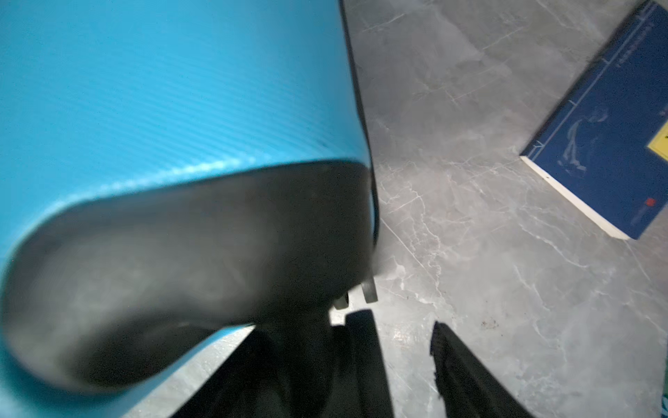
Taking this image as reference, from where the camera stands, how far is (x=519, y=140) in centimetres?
25.4

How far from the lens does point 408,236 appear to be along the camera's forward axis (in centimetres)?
26.3

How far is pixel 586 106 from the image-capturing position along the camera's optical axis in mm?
240

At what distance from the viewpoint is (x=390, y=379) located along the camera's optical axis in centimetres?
26.9

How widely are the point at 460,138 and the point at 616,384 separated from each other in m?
0.310

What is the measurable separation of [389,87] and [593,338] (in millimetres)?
343

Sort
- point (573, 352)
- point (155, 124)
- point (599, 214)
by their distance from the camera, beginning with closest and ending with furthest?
point (155, 124) → point (599, 214) → point (573, 352)

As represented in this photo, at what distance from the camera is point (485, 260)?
0.260 m

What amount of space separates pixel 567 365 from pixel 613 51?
0.317 m

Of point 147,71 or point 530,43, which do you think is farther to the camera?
point 530,43

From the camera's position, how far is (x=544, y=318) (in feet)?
0.853

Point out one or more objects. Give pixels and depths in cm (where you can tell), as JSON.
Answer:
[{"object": "black wheel housing", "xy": [217, 253]}, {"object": "dark-blue book", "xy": [606, 145], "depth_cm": 23.7}]

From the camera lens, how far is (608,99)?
23.8 cm

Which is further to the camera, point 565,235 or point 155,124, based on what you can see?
point 565,235

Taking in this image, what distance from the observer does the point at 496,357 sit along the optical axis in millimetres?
263

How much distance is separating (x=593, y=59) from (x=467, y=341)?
0.315 metres

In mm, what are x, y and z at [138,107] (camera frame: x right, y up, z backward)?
(-41, 17, -45)

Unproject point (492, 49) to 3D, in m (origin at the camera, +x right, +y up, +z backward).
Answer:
(0.153, 0.152, -0.252)
